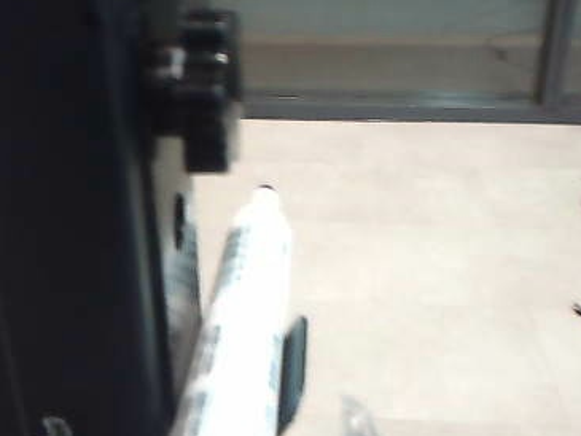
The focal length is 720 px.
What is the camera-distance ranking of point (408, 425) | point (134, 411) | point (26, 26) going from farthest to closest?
point (408, 425) → point (134, 411) → point (26, 26)

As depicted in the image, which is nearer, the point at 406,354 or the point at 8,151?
the point at 8,151

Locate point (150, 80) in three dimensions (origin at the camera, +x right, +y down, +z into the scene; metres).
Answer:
(-0.017, -0.017, 0.088)

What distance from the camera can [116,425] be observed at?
10.6cm

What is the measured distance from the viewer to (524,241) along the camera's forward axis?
65.55 inches

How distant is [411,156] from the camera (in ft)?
6.603

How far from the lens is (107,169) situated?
8.5 cm

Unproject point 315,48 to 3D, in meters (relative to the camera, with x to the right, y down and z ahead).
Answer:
(0.073, -0.482, 2.027)

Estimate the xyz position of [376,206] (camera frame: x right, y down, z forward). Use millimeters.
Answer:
(212, -30, 1789)

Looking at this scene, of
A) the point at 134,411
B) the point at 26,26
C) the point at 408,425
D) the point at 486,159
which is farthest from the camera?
the point at 486,159

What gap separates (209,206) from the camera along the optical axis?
1727mm

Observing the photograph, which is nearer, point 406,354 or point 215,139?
point 215,139

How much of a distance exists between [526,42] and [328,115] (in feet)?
1.926

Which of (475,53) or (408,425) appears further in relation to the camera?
(475,53)

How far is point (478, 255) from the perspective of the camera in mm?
1620

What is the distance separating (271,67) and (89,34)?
6.660 ft

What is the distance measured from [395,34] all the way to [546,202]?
0.615 metres

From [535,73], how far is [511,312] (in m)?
0.892

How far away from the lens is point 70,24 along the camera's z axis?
75 millimetres

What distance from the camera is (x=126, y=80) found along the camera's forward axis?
0.270 ft

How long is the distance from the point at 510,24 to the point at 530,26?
5.7cm

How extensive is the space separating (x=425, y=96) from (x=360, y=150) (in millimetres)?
261

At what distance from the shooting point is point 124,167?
3.37 inches
